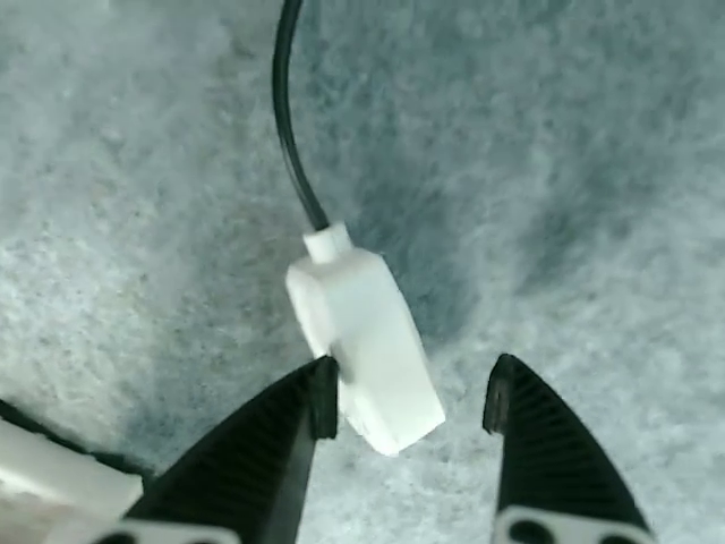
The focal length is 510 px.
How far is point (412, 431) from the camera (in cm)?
12.6
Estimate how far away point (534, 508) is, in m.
0.080
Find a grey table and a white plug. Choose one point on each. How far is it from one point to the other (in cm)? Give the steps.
Grey table: at (589, 171), depth ≈ 12.7 cm
White plug: at (363, 339), depth ≈ 11.4 cm
Gap in the image plane ≈ 6.9 cm
Depth gap = 12.7 − 11.4 = 1.3 cm
Total distance = √(gap in the image plane² + depth gap²) = √(6.9² + 1.3²) = 7.0 cm
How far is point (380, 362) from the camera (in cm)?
11.7
